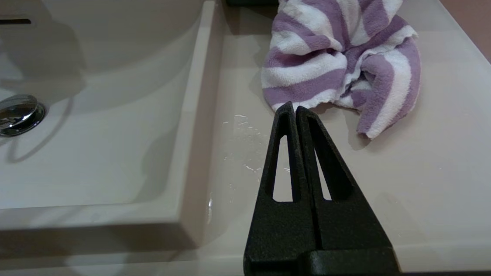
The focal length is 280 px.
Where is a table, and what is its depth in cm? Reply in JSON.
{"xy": [454, 150], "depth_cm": 28.0}
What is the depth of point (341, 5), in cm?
29.8
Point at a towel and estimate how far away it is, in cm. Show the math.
Position in the image: (341, 49)
Edge pixels: (271, 31), (420, 62)
Apparent size = sqrt((420 - 271)**2 + (62 - 31)**2) = 152 px
Physical size ~ 16.7 cm
Distance from the camera = focal length * physical size / apparent size = 280 * 16.7 / 152 = 30.8 cm
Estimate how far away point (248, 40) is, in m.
0.392
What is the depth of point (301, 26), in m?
0.299
